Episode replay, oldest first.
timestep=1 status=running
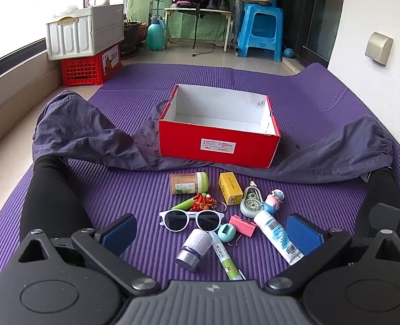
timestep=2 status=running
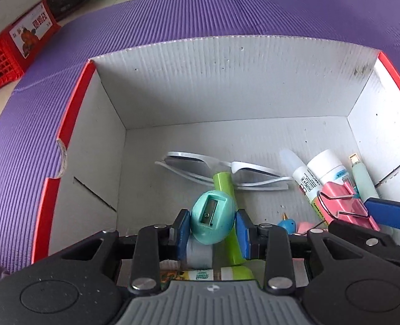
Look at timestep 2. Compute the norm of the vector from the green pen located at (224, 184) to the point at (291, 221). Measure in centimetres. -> ~6.6 cm.
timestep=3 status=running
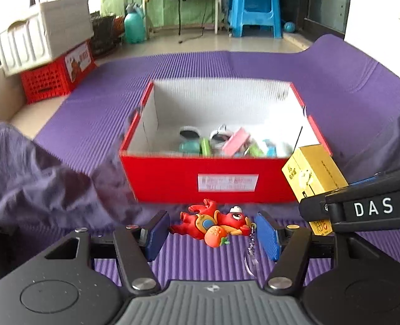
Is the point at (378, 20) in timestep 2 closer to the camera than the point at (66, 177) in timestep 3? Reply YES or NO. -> NO.
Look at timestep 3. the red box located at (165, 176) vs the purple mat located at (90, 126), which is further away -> The purple mat.
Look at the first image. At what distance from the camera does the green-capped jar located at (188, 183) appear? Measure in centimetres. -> ~47.9 cm.
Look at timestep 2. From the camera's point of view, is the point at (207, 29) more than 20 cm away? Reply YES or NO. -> YES.
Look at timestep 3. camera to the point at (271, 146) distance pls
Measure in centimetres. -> ~39.8 cm.
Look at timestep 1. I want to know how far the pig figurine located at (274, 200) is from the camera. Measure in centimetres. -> ~46.3 cm.
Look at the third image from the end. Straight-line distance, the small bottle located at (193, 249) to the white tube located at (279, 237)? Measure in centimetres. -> ~16.3 cm.
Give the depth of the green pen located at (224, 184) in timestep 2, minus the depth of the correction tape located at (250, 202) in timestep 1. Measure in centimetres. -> -28.1 cm.
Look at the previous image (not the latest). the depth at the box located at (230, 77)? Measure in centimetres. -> ~20.4 cm.
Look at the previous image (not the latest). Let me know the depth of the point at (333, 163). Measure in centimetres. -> ~18.6 cm.
